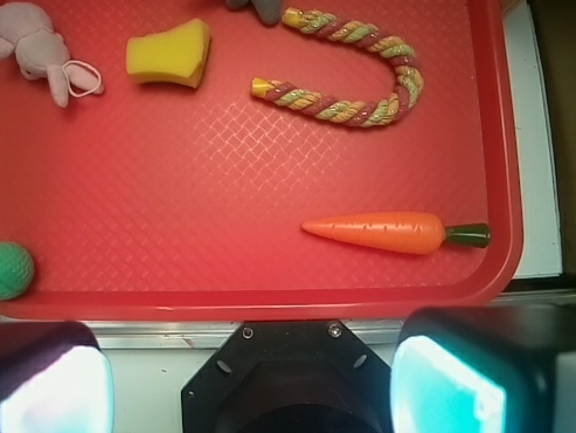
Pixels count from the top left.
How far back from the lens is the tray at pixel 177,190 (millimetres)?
The camera is 272 millimetres from the tray at pixel 177,190.
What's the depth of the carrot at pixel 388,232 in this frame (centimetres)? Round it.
The camera is 27 centimetres from the carrot at pixel 388,232.
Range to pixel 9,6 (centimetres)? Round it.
Close to 24 centimetres.
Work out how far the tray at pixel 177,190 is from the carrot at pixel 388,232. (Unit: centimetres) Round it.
Around 15 centimetres, point to point.
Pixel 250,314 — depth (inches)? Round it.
Pixel 250,314 sits about 10 inches away.
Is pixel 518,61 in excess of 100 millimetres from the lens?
yes
